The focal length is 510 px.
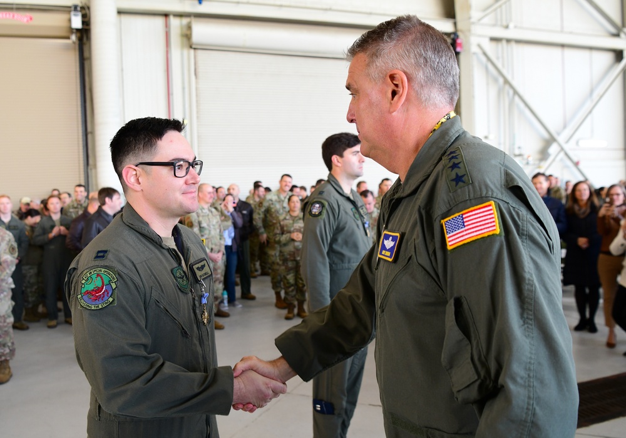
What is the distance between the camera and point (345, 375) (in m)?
3.07

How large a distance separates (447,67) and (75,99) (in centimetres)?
1112

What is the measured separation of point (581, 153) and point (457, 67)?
48.3 feet

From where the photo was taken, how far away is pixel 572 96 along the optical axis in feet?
46.8

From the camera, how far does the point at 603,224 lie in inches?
215

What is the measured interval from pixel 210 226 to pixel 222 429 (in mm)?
3419

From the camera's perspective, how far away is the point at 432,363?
1248 mm

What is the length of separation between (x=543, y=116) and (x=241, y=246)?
32.0ft

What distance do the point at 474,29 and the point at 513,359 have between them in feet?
43.3

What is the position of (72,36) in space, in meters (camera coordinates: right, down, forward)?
(-4.84, -3.67, 10.23)

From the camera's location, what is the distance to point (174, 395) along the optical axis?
5.05 ft

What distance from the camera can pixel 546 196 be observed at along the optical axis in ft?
21.7

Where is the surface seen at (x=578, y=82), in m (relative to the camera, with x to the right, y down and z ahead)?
(7.45, -3.84, 14.27)

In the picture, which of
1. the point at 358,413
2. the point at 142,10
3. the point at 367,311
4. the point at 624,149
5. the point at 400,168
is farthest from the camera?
the point at 624,149

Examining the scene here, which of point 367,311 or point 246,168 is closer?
point 367,311

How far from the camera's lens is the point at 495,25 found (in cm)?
1313

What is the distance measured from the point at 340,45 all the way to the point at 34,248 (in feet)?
25.8

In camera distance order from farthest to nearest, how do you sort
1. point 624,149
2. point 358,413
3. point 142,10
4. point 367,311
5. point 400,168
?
1. point 624,149
2. point 142,10
3. point 358,413
4. point 367,311
5. point 400,168

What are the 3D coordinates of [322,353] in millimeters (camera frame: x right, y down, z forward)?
(34, 506, 1917)

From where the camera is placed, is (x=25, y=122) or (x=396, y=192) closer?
(x=396, y=192)

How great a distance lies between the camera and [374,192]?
41.3ft

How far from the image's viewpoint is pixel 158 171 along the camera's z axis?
1851 mm

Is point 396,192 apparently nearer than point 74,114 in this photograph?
Yes
